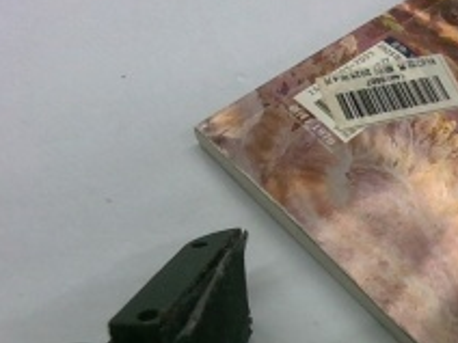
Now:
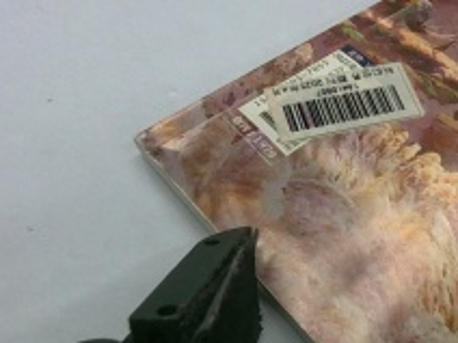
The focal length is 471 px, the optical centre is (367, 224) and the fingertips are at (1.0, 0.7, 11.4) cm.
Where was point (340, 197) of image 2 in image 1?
[400, 182]
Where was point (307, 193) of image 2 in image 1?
[369, 178]
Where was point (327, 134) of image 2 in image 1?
[381, 122]
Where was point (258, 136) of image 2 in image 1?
[316, 124]
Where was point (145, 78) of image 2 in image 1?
[213, 62]
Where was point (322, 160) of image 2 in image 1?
[380, 147]
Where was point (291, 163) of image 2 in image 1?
[350, 149]
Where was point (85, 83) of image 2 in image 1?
[156, 62]
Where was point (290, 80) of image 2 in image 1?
[340, 70]
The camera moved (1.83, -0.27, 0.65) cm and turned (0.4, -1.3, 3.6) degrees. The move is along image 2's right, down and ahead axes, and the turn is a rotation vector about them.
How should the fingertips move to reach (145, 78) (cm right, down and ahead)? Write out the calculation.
Same point in image 1: (213, 62)
Lens distortion: small
Corrected for the turn = (213, 62) rotated by (-0.4, 1.3, -3.6) degrees = (215, 76)
Shift in x = 215 - 145 = 70 px
Pixels from centre = 215 - 367 = -152 px
Depth = (focal length * move right - pixels from centre * move ahead) / shift = (471 * 1.83 - (-152) * 0.65) / 70 = (861.93 - (-98.8)) / 70 = 960.73 / 70 = 13.7 cm
Right of the camera = (x - centre x) * depth / focal length = (145 - 367) * 13.7 / 471 = -6.5 cm
Down from the camera = (y - centre y) * depth / focal length = (78 - 224) * 13.7 / 471 = -4.2 cm
From the fingertips = (right, down, depth) - fingertips = (-6.5, -4.2, 13.7) - (1.0, 0.7, 11.4) = (-7.5, -4.9, 2.3) cm
Between the fingers? no
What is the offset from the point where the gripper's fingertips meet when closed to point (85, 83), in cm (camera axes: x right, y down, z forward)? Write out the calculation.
Same point in image 1: (156, 62)
Lens distortion: small
Corrected for the turn = (156, 62) rotated by (-0.4, 1.3, -3.6) degrees = (160, 80)
Shift in x = 160 - 85 = 75 px
Pixels from centre = 160 - 367 = -207 px
Depth = (focal length * move right - pixels from centre * move ahead) / shift = (471 * 1.83 - (-207) * 0.65) / 75 = (861.93 - (-134.55)) / 75 = 996.48 / 75 = 13.3 cm
Right of the camera ≈ -8.1 cm
Down from the camera ≈ -4.1 cm
From the fingertips = (right, down, depth) - fingertips = (-8.1, -4.1, 13.3) - (1.0, 0.7, 11.4) = (-9.1, -4.8, 1.9) cm
Between the fingers? no
